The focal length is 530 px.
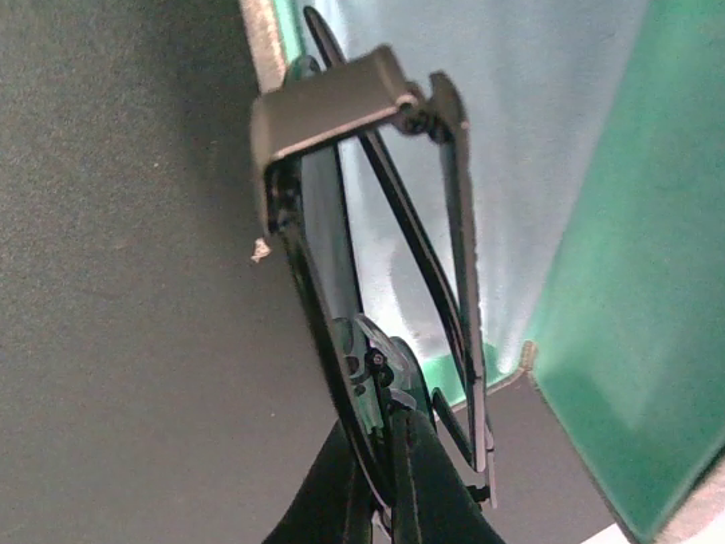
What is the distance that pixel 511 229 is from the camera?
0.148m

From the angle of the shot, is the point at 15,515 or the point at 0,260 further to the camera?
the point at 15,515

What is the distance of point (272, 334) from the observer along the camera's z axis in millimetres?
146

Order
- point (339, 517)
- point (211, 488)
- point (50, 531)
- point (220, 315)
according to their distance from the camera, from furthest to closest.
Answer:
point (211, 488), point (50, 531), point (220, 315), point (339, 517)

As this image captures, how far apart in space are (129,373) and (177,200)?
0.051 m

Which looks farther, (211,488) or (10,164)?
(211,488)

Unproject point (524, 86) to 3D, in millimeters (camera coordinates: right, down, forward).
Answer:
(38, -44, 121)

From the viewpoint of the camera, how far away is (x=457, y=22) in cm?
10.6

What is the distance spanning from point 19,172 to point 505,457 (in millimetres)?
262

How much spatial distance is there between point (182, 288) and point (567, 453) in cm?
28.5

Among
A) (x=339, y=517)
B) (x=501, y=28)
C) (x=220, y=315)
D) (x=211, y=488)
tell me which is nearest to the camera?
(x=339, y=517)

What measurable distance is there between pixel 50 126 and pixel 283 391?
10.2 centimetres

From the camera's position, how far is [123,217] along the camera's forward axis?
0.346 ft

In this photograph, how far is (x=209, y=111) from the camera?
9.9 centimetres

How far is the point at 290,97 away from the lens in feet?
0.201

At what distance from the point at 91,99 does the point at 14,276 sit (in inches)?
1.60

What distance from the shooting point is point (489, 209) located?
142 millimetres

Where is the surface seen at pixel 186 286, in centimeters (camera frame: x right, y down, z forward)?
(-4.1, 0.3, 12.3)

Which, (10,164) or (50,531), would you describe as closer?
(10,164)

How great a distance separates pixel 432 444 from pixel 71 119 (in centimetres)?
8.1

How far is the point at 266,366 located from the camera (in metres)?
0.153

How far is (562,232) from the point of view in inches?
6.12

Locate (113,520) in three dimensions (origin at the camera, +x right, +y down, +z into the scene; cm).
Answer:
(-8.0, 7.9, 16.8)
